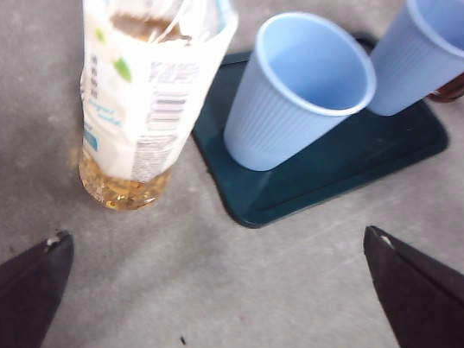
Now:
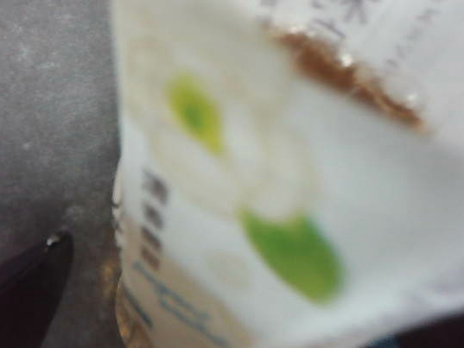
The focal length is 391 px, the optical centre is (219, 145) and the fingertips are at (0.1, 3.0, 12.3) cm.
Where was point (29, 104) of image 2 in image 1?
[21, 53]
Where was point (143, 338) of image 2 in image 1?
[92, 164]
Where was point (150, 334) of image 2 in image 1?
[96, 153]
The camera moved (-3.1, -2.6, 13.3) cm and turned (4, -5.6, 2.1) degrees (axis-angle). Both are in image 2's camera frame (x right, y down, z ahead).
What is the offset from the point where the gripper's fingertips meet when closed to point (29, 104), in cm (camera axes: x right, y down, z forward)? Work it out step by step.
Same point in image 1: (21, 53)
Lens distortion: small
With the camera's turn undone = (21, 53) rotated by (-4, 5.6, -2.1) degrees = (67, 91)
Parallax in x = 67 - 29 = 38 px
Pixels from centre = 67 - 219 = -152 px
Depth = (focal length × move right - pixels from centre × move ahead) / parallax = (391 × (-3.1) - (-152) × 13.3) / 38 = (-1212.1 - (-2021.6)) / 38 = 809.5 / 38 = 21.3 cm
Right of the camera = (x - centre x) × depth / focal length = (29 - 219) × 21.3 / 391 = -10.4 cm
Down from the camera = (y - centre y) × depth / focal length = (104 - 145) × 21.3 / 391 = -2.2 cm
From the fingertips = (right, down, depth) - fingertips = (-10.4, -2.2, 21.3) - (0.1, 3.0, 12.3) = (-10.5, -5.2, 9.0) cm
Would closing now pinch that exact spot? no
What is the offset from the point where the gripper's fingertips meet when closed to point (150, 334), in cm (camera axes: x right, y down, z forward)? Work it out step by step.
Same point in image 1: (96, 153)
Lens distortion: small
With the camera's turn undone = (96, 153) rotated by (-4, 5.6, -2.1) degrees = (137, 184)
Parallax in y = 184 - 334 = -150 px
Pixels from centre = 184 - 145 = 39 px
Depth = (focal length × move down - pixels from centre × move ahead) / parallax = (391 × (-2.6) - 39 × 13.3) / (-150) = (-1016.6 - 518.7) / (-150) = -1535.3 / (-150) = 10.2 cm
Right of the camera = (x - centre x) × depth / focal length = (150 - 219) × 10.2 / 391 = -1.8 cm
Down from the camera = (y - centre y) × depth / focal length = (334 - 145) × 10.2 / 391 = 4.9 cm
From the fingertips = (right, down, depth) - fingertips = (-1.8, 4.9, 10.2) - (0.1, 3.0, 12.3) = (-1.9, 1.9, -2.1) cm
Would closing now pinch that exact spot? maybe
